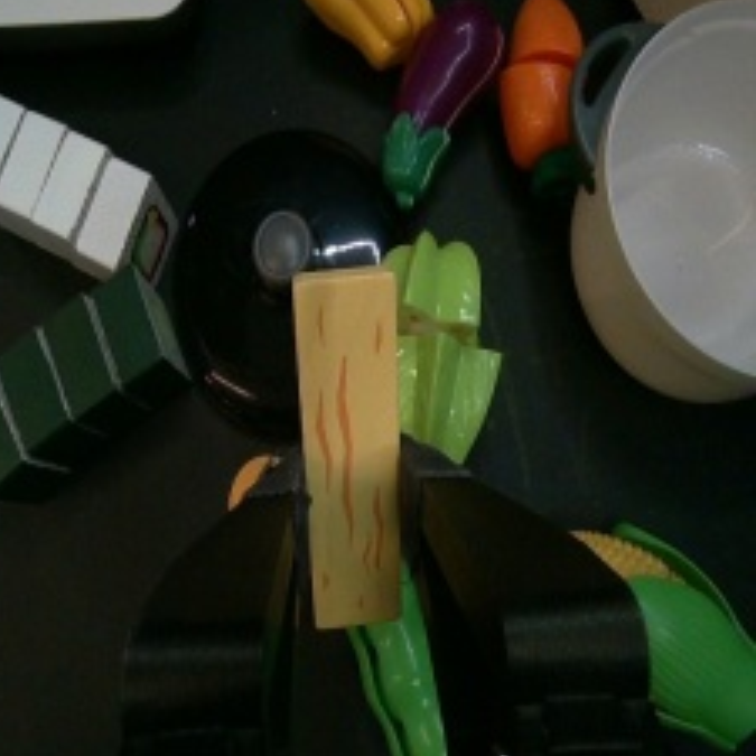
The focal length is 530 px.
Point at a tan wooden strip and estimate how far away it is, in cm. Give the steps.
Pixel: (344, 438)
Endpoints: (304, 448), (398, 448)
Size in pixels = 398 − 304 = 94 px
Real size ≈ 2.2 cm
Distance from the camera = focal length × real size ÷ size in pixels = 530 × 2.2 ÷ 94 = 12.4 cm
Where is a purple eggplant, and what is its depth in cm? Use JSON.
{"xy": [445, 68], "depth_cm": 23.0}
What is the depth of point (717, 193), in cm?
23.8
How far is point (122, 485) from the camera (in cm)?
24.3
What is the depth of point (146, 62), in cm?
28.4
